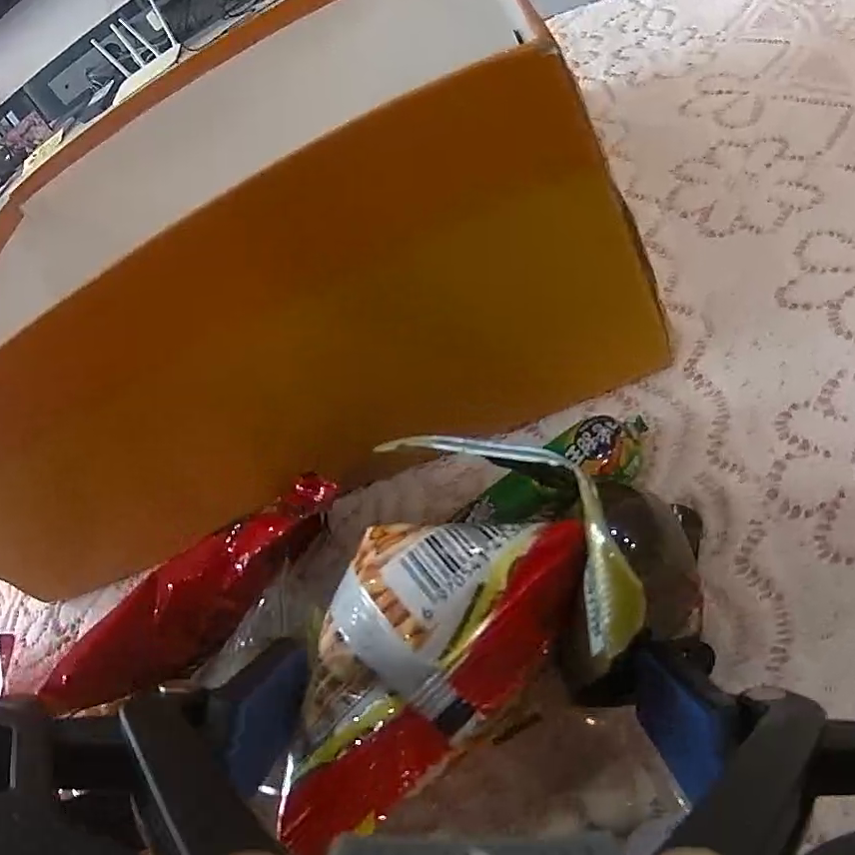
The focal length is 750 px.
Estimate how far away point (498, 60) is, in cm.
14.9
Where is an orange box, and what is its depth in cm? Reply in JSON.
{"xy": [360, 226], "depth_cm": 17.7}
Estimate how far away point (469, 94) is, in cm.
15.4
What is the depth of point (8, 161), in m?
1.694
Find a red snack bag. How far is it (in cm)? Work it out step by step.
Position in the image: (442, 622)
Edge pixels: (323, 632), (494, 718)
Size in the image = sqrt((494 - 323)**2 + (718 - 632)**2) = 191 px
True size ~ 3.3 cm
Distance = focal length * true size / size in the image = 750 * 3.3 / 191 = 13.0 cm
